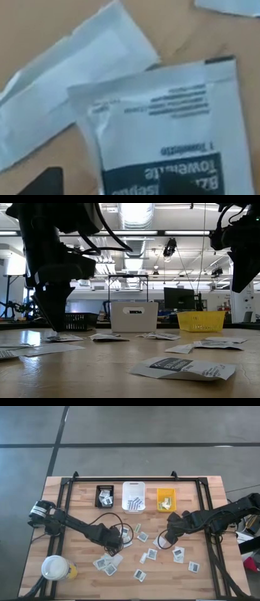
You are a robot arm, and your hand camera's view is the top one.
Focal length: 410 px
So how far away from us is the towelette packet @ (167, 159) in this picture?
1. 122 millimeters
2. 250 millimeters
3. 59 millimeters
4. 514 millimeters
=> 1
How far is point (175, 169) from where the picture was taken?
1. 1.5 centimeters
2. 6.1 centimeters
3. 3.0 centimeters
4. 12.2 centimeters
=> 4
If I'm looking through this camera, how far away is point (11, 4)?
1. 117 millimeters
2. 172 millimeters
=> 1
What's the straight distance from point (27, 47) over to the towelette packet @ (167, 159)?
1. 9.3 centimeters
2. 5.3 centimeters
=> 2
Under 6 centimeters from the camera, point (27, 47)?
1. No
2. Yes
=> 1
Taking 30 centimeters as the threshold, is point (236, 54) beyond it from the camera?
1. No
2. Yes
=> 1
